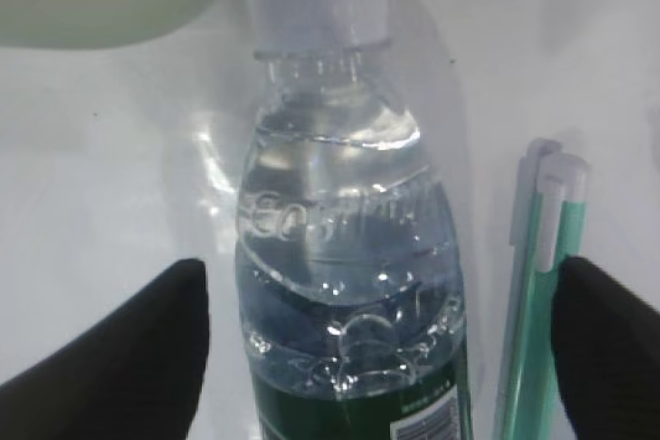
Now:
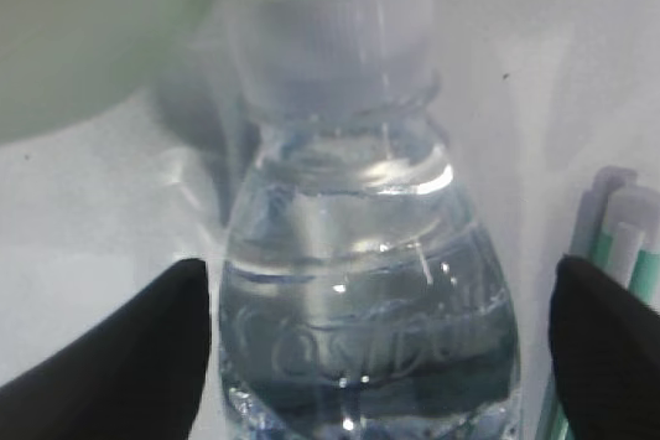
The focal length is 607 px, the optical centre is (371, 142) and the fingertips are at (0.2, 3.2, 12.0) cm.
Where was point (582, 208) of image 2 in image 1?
[520, 172]
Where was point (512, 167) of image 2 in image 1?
[461, 135]
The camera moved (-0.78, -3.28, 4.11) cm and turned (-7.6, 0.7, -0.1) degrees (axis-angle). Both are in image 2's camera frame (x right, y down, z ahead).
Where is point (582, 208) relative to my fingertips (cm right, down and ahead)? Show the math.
In image 1: (520, 172)
Lens distortion: small
Without the rotation = (520, 172) rotated by (7.6, -0.7, 0.1) degrees = (512, 92)
Shift in y = 92 - 208 = -116 px
Pixels from centre = 92 - 142 = -50 px
Depth = (focal length · move down - pixels from centre · move ahead) / shift = (607 · (-3.28) - (-50) · 4.11) / (-116) = (-1990.96 - (-205.5)) / (-116) = -1785.46 / (-116) = 15.4 cm
Right of the camera = (x - centre x) · depth / focal length = (582 - 371) · 15.4 / 607 = 5.4 cm
Down from the camera = (y - centre y) · depth / focal length = (208 - 142) · 15.4 / 607 = 1.7 cm
Offset = (right, down, depth) - fingertips = (5.4, 1.7, 15.4) - (0.2, 3.2, 12.0) = (5.2, -1.5, 3.4) cm
Between the fingers? no
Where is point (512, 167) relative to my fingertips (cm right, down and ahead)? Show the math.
In image 1: (461, 135)
Lens distortion: small
Without the rotation = (461, 135) rotated by (7.6, -0.7, 0.1) degrees = (454, 54)
Shift in y = 54 - 167 = -113 px
Pixels from centre = 54 - 142 = -88 px
Depth = (focal length · move down - pixels from centre · move ahead) / shift = (607 · (-3.28) - (-88) · 4.11) / (-113) = (-1990.96 - (-361.68)) / (-113) = -1629.28 / (-113) = 14.4 cm
Right of the camera = (x - centre x) · depth / focal length = (512 - 371) · 14.4 / 607 = 3.3 cm
Down from the camera = (y - centre y) · depth / focal length = (167 - 142) · 14.4 / 607 = 0.6 cm
Offset = (right, down, depth) - fingertips = (3.3, 0.6, 14.4) - (0.2, 3.2, 12.0) = (3.1, -2.6, 2.4) cm
Between the fingers? no
